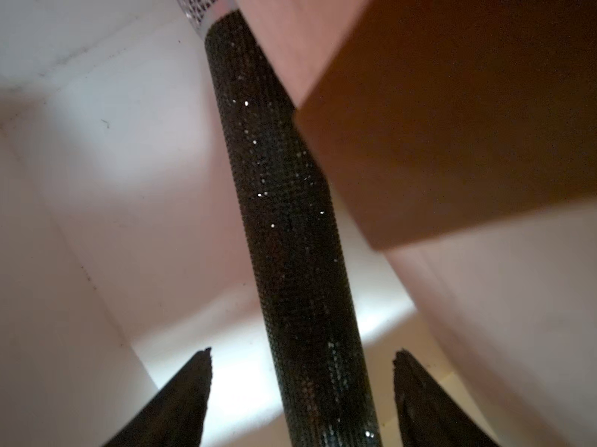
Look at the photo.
The black sequined microphone seen at (x=336, y=388) sits 1.8 centimetres from the gripper's fingertips.
